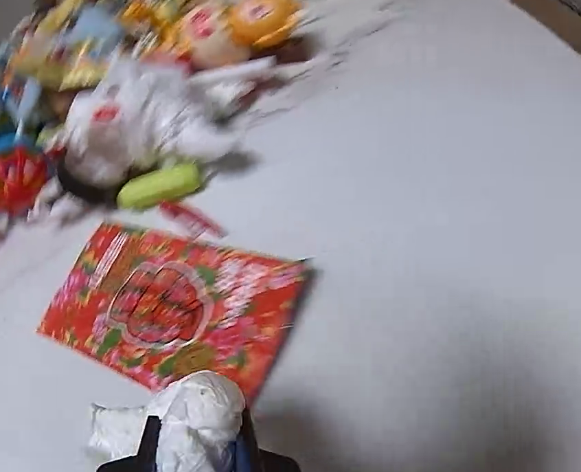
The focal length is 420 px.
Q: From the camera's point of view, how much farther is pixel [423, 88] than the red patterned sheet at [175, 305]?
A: 74 millimeters
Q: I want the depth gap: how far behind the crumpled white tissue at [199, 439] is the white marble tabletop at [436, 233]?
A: 112 millimeters
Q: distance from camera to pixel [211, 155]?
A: 243 millimeters
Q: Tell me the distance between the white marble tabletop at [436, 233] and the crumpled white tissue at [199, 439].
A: 157 millimeters
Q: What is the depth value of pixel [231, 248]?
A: 222 millimeters
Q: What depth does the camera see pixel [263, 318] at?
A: 192 millimeters
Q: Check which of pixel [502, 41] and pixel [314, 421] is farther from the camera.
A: pixel [502, 41]
